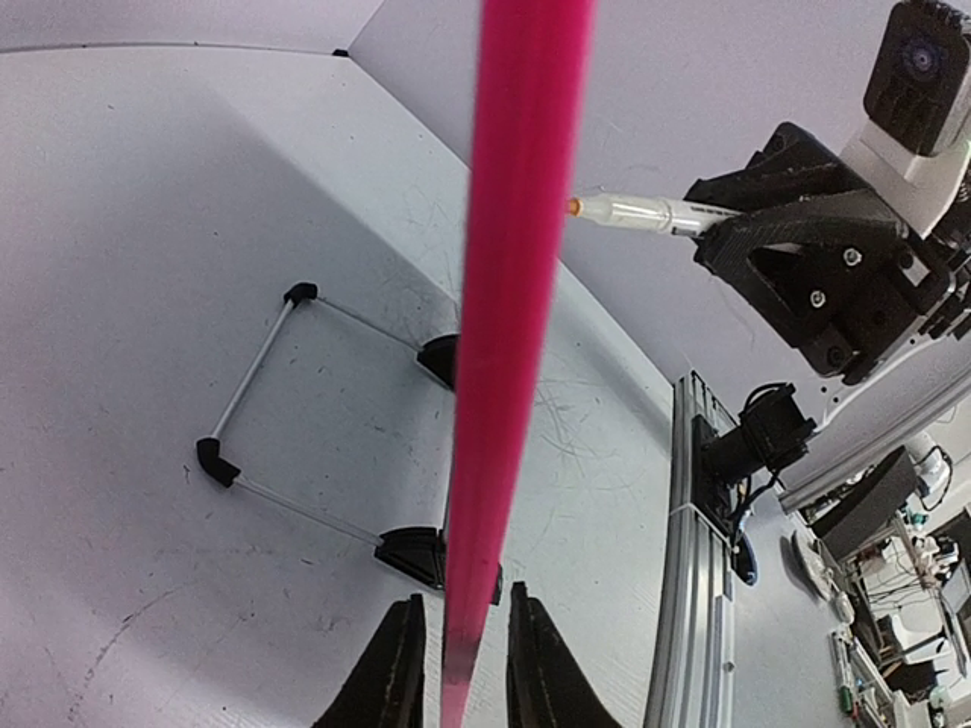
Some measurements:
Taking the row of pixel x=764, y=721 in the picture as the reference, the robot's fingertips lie above it.
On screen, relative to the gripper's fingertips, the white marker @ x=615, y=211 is higher.
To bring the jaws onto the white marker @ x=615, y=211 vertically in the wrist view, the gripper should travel 6.6 centimeters up.
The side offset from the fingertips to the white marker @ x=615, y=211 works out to 3.6 centimeters to the right.
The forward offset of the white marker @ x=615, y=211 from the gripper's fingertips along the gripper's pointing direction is 6.8 centimeters.
